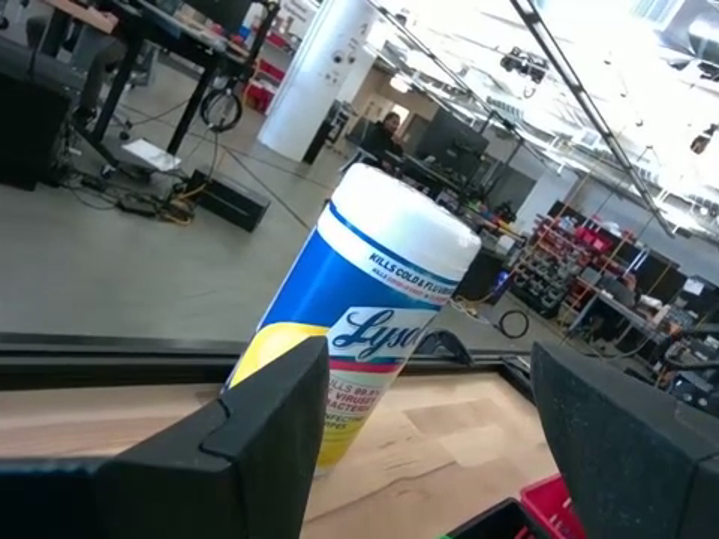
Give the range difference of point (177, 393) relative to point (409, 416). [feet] -0.3
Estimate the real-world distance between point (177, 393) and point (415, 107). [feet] 16.7
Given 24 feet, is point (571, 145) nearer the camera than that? Yes
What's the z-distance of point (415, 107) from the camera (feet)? 16.6
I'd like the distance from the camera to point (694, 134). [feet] 13.5
